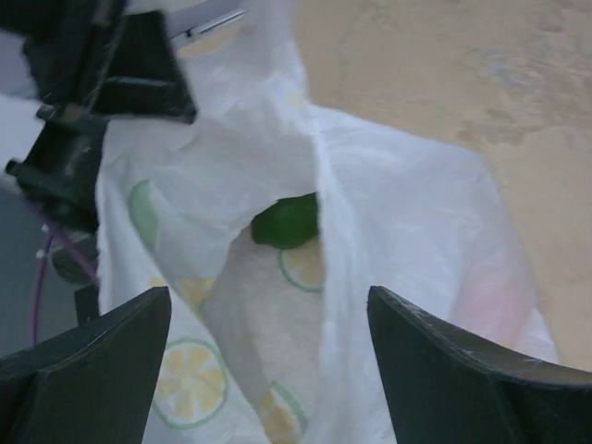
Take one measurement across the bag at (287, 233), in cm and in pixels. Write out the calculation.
Real size ≈ 30.2 cm
Edge pixels: (99, 294), (486, 169)
Size in pixels = √((486 - 99)² + (294 - 169)²) = 407 px
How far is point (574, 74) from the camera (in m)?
0.386
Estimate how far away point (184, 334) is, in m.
0.304
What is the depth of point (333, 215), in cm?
19.2
